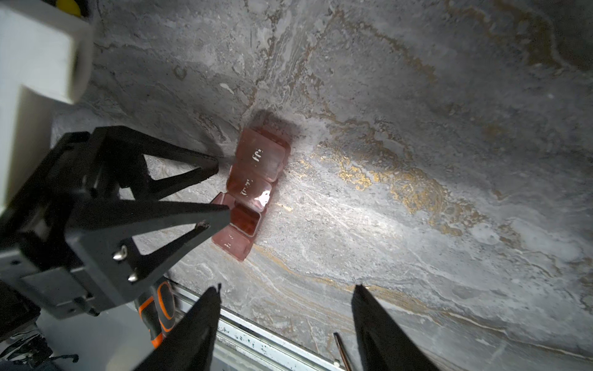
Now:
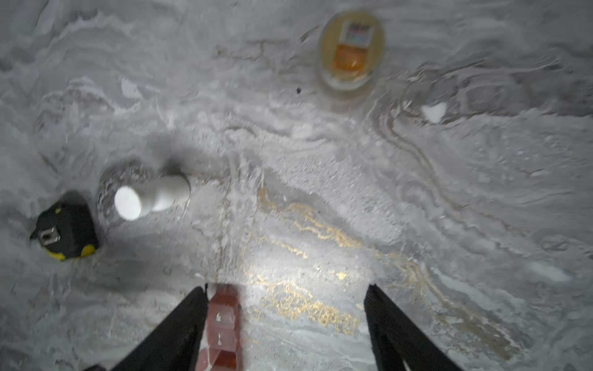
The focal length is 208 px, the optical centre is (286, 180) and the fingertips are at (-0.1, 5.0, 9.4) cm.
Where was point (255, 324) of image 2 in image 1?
[296, 183]
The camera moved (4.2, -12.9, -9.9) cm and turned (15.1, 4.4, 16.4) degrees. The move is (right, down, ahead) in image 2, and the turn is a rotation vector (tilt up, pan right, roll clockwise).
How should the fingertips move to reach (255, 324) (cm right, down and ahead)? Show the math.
Match in image 1: (296, 183)
Lens distortion: small, but non-square pixels can throw off triangulation
Depth by eye ~ 27.4 cm
Right of the camera ~ -4.1 cm
Down from the camera ~ 17.8 cm
From the fingertips = (right, down, depth) - fingertips = (-4.1, 17.8, 27.4) - (-0.1, 5.0, 9.4) = (-4.0, 12.8, 18.0) cm
If I closed now, would that point be between the fingertips? no
